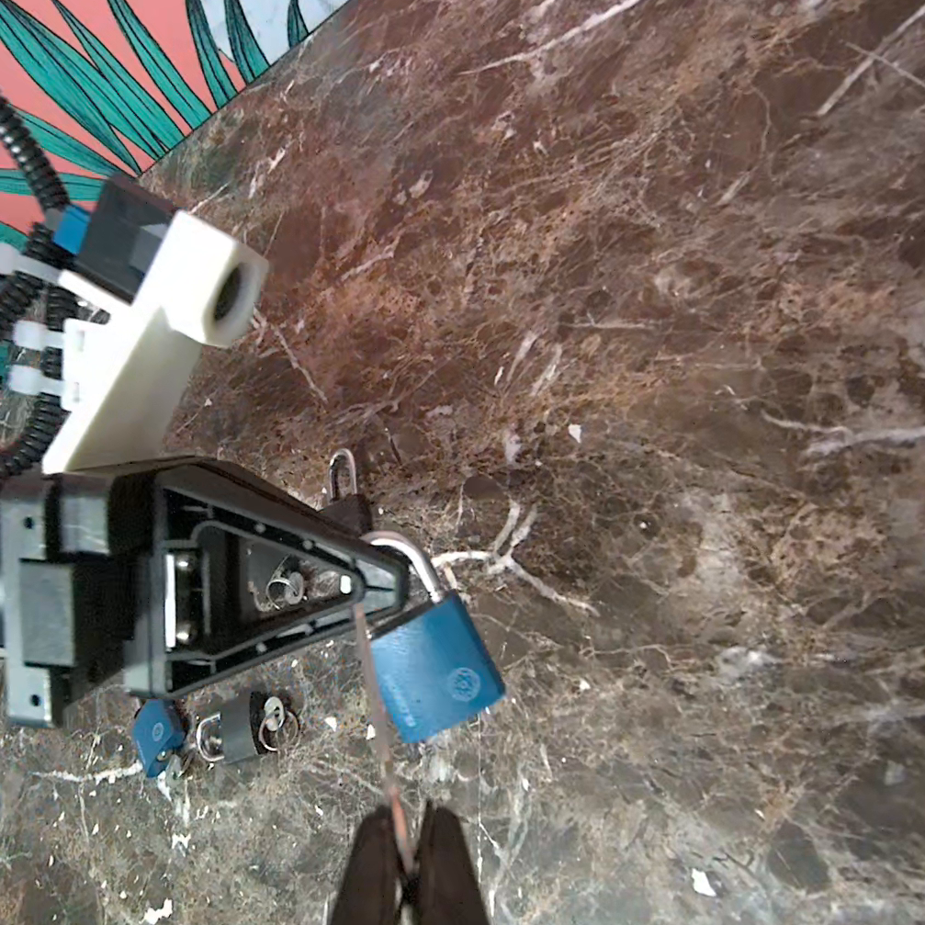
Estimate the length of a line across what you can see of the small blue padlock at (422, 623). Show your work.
Real size ≈ 3.2 cm
Edges: (371, 649), (463, 603)
Size in pixels = √((463 − 371)² + (649 − 603)²) = 103 px
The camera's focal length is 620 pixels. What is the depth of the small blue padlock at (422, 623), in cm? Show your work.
Distance = focal length × real size ÷ size in pixels = 620 × 3.2 ÷ 103 = 19.3 cm
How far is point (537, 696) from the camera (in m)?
0.249
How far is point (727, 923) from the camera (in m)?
0.196
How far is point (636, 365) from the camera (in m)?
0.250
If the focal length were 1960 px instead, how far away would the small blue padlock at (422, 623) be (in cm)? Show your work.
Distance = focal length × real size ÷ size in pixels = 1960 × 3.2 ÷ 103 = 60.9 cm
